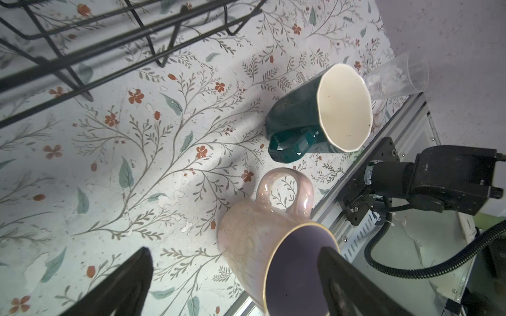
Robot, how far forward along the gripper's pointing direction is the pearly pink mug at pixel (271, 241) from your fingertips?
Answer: 0.036m
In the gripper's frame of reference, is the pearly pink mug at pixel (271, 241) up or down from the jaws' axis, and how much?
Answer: 0.033m down
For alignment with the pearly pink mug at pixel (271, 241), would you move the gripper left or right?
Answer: right
